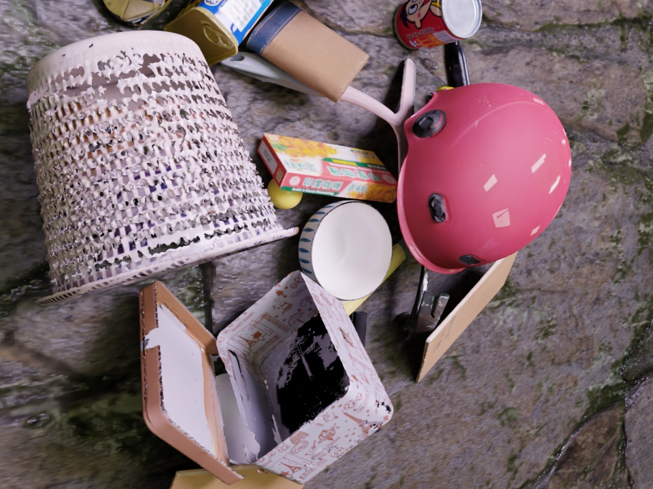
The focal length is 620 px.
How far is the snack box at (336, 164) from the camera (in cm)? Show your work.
Edge pixels: (261, 158), (397, 181)
Physical span parallel to the image plane ≈ 15.8 cm
Span in the image = √((397 - 261)² + (181 - 158)²) = 138 px
Distance from the camera = focal length · physical span / span in the image = 620 · 15.8 / 138 = 71.0 cm
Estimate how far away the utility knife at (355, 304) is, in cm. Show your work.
Edge pixels: (404, 250), (346, 312)
Physical span parallel to the image plane ≈ 10.8 cm
Span in the image = √((404 - 346)² + (312 - 250)²) = 85 px
Distance from the camera = focal length · physical span / span in the image = 620 · 10.8 / 85 = 78.8 cm
